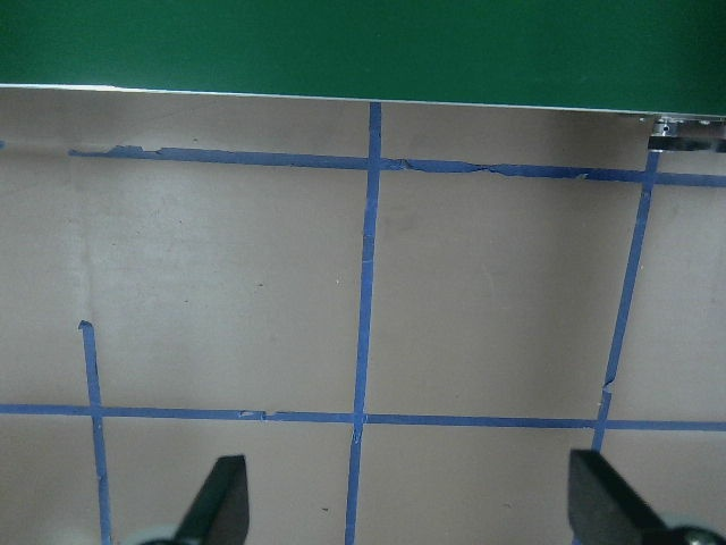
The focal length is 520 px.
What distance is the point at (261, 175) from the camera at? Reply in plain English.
About 0.436 metres.
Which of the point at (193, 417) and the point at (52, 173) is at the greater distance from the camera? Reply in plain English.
The point at (193, 417), by depth.
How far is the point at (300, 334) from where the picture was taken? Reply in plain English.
0.476 metres.
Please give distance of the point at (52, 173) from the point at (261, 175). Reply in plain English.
Around 0.171 metres, point to point.
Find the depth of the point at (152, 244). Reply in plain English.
0.449 metres.
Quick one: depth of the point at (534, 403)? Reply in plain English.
The depth is 0.503 metres.
